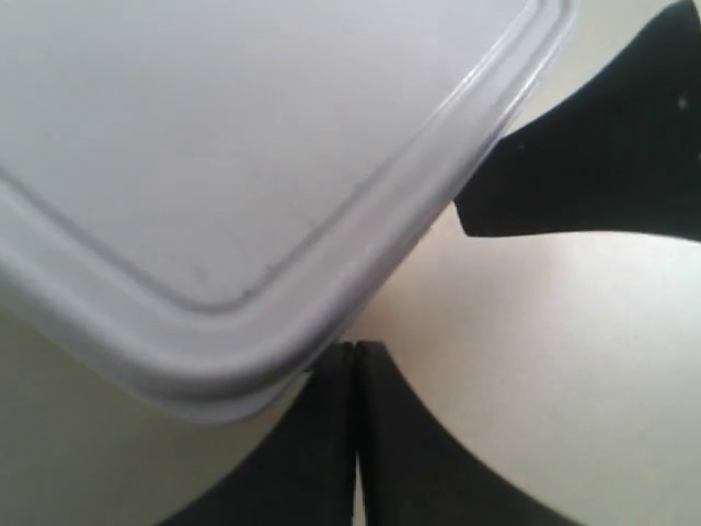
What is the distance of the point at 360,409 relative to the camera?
0.320 feet

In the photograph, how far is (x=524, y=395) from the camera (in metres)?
0.18

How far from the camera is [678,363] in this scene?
0.667ft

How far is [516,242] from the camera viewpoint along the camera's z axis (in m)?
0.20

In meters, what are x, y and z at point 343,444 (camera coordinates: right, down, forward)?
(-0.001, 0.030, 0.078)

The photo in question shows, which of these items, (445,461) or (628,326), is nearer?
(445,461)

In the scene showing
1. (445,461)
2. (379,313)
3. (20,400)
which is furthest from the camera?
(379,313)

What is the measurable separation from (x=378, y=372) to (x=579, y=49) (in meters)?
0.23

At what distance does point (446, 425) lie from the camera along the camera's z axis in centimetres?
16.5

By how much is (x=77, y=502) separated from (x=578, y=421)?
5.87 inches

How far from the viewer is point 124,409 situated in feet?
0.46

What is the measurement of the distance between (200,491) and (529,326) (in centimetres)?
11.8

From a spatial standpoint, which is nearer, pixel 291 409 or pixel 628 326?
pixel 291 409

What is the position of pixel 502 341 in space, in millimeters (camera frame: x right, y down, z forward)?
(52, 35, 184)

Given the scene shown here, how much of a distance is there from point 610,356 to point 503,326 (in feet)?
0.14

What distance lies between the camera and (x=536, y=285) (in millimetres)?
198

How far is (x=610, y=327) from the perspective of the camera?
0.20 m
